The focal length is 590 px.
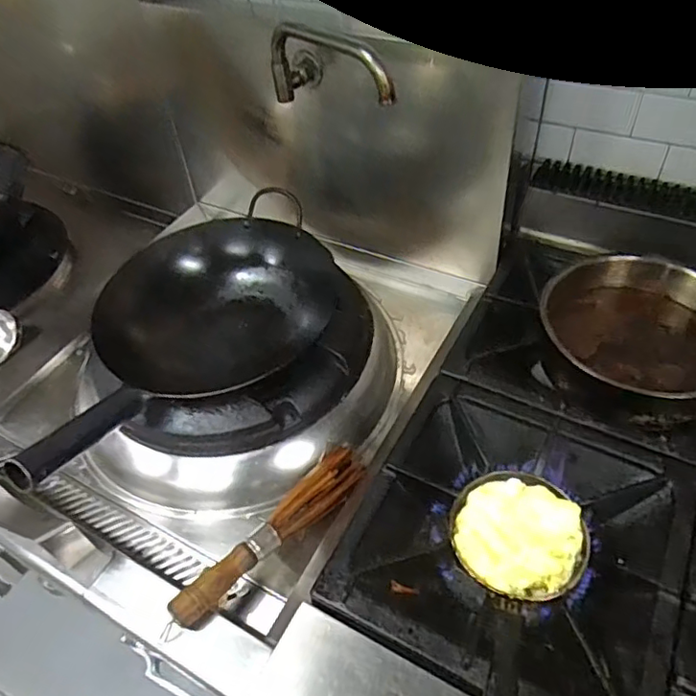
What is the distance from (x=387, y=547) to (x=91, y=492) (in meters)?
0.424

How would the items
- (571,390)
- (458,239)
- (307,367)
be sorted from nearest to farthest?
(571,390), (307,367), (458,239)

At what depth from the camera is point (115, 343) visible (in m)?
0.766

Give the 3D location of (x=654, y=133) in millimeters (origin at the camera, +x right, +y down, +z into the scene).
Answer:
(423, -296, 807)

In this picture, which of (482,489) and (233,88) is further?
(233,88)

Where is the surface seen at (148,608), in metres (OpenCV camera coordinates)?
(-0.217, 0.283, 0.636)

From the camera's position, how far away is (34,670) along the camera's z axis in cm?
130.6

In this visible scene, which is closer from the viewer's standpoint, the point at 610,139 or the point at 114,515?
the point at 114,515

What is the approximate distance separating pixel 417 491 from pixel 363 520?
68mm

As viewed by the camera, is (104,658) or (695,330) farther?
(104,658)

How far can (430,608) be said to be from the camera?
0.555 meters

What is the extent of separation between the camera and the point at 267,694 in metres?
0.502

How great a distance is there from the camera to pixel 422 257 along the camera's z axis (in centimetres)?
96.0

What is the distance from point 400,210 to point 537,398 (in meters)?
0.405

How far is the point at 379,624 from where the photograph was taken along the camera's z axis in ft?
1.700

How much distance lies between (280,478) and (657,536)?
1.424 feet

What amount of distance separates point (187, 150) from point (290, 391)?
59.7 centimetres

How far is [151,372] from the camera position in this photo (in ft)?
2.500

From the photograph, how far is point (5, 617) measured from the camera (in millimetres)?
1343

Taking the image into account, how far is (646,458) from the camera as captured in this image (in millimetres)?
622

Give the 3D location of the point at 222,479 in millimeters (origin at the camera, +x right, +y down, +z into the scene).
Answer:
(-177, 187, 829)

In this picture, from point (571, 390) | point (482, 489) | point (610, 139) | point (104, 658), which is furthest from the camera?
point (104, 658)

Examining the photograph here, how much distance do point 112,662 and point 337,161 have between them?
118.6 centimetres
